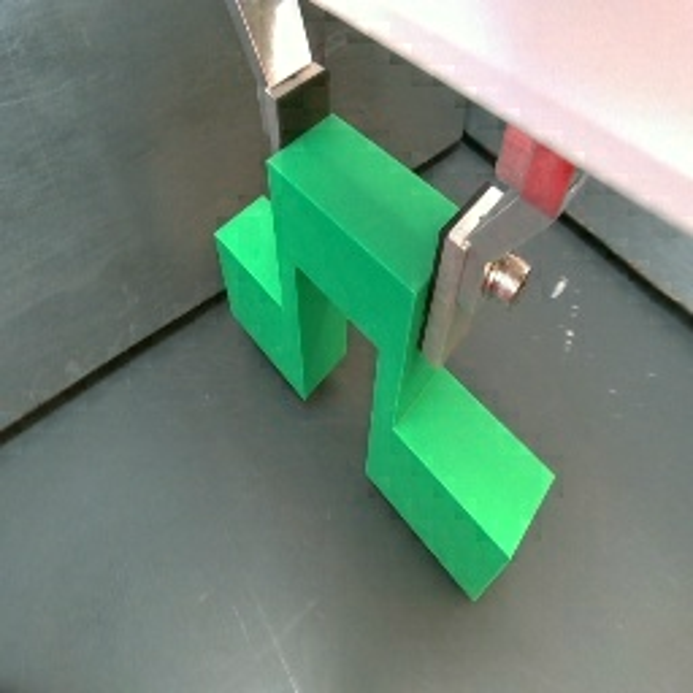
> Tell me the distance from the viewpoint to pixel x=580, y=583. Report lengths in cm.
18.0 cm
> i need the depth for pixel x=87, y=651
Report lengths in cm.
17.2 cm
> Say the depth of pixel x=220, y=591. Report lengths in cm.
18.2 cm
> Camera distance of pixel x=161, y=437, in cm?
21.8 cm
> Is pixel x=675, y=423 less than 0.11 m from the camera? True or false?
false
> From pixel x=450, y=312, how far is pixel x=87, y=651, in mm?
176 mm
